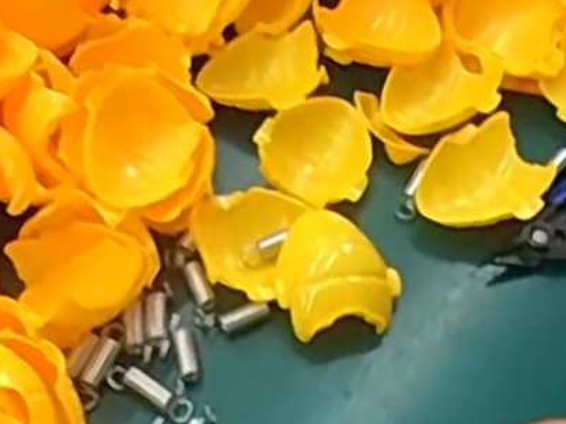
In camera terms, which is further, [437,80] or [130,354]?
[437,80]

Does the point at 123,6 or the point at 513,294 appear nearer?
the point at 513,294

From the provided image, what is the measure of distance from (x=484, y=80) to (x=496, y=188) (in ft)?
0.158

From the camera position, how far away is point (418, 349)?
32.7 cm

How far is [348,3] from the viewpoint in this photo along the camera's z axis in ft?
1.275

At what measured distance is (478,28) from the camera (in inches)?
15.46

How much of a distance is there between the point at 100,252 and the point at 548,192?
14.9 centimetres

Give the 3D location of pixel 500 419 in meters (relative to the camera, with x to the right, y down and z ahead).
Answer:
(0.067, 0.064, 0.317)

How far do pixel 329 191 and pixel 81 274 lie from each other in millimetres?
87

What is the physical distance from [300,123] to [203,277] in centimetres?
6.6

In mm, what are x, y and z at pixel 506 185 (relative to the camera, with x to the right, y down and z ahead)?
(76, -9, 350)

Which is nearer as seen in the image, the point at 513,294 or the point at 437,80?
the point at 513,294

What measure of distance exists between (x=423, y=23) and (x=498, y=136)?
5.4cm

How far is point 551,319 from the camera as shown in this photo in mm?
331

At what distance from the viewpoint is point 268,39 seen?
1.258 feet

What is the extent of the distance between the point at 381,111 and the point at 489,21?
61 mm

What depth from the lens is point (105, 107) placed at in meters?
0.330

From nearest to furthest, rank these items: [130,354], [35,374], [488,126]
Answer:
[35,374], [130,354], [488,126]

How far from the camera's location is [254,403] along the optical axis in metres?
0.317

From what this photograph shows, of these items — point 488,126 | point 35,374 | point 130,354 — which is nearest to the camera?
point 35,374

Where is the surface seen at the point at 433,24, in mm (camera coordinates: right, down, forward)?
(55, -68, 378)

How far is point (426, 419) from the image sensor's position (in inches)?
12.38

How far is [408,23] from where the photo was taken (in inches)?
14.96
